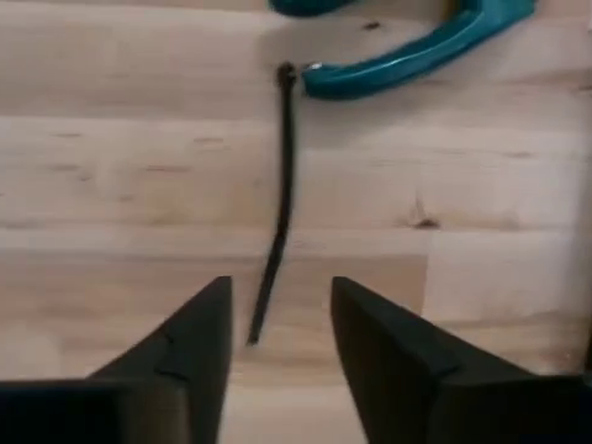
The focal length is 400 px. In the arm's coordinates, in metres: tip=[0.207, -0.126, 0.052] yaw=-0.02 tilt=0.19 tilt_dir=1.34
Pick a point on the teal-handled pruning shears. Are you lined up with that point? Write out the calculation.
Teal-handled pruning shears: at (403, 49)
Going straight down, the gripper lands at: (266, 236)
Offset right in the image ≈ 0.056 m
Offset up in the image ≈ 0.080 m
Image right, in the arm's axes = (cos(yaw), sin(yaw)) = (cos(-0.02), sin(-0.02)) = (1.000, -0.020)
Image up, in the arm's axes = (-sin(yaw), cos(yaw)) = (0.020, 1.000)
Move = offset right × image right + offset up × image up = 0.056 × (1.000, -0.020) + 0.080 × (0.020, 1.000) = (0.058, 0.079) m
Goal = tip + move = (0.207, -0.126) + (0.058, 0.079) = (0.265, -0.047) m
Distance to move = √(0.058² + 0.079²) = 0.098 m
Lined up (within 0.02 m)? 0.098 ≥ 0.02, so no
